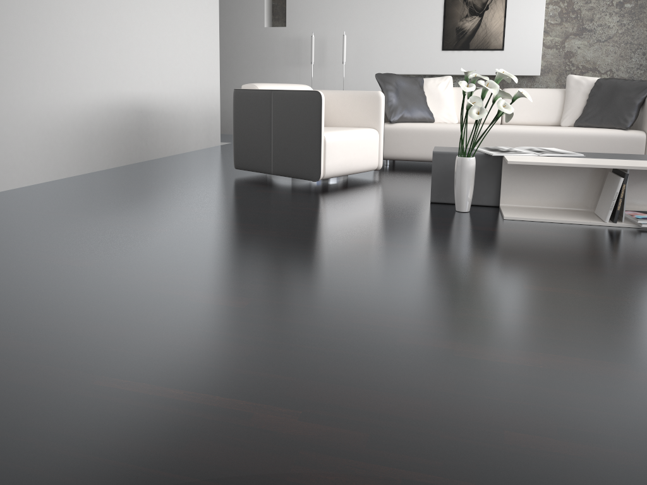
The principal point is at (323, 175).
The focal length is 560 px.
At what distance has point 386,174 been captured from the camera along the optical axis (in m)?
4.46

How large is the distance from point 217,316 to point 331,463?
729 millimetres

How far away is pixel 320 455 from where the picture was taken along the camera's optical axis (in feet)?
3.39

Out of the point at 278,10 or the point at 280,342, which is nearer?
the point at 280,342

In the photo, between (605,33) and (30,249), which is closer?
(30,249)

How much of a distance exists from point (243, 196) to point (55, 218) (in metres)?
1.09

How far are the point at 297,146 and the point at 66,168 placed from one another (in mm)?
1708

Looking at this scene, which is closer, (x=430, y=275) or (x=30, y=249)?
(x=430, y=275)

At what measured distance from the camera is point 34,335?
4.96ft

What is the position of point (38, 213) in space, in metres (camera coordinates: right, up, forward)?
(-1.50, -0.20, 2.93)

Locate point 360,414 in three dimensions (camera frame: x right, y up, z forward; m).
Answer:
(0.08, -0.50, 1.17)

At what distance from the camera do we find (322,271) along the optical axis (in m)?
2.08

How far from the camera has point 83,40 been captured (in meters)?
4.14

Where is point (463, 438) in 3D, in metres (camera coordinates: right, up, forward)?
(0.27, -0.52, 1.09)

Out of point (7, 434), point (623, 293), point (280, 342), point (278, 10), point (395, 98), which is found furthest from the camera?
point (278, 10)

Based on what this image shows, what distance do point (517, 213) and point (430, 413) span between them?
2.05 m

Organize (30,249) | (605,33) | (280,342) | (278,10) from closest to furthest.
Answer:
(280,342)
(30,249)
(605,33)
(278,10)

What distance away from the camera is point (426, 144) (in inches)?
189

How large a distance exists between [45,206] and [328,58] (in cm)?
493

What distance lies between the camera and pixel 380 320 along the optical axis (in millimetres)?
1644

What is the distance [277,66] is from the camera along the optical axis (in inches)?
300

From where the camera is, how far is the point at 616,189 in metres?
2.82

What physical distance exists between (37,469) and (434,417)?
759 mm
